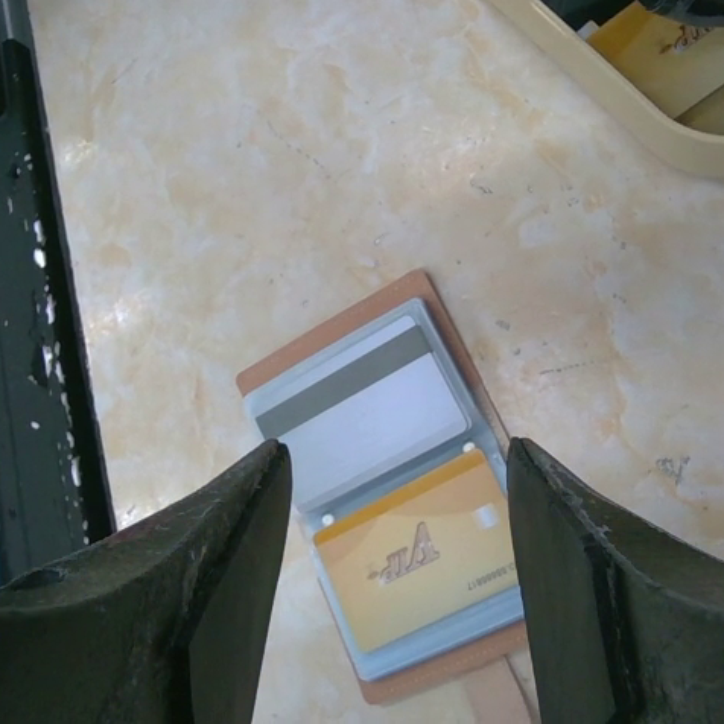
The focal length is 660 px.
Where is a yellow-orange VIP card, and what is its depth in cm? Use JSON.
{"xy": [417, 555], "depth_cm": 26.8}
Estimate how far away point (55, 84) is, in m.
0.384
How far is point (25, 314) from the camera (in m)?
0.369
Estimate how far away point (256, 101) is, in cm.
33.5
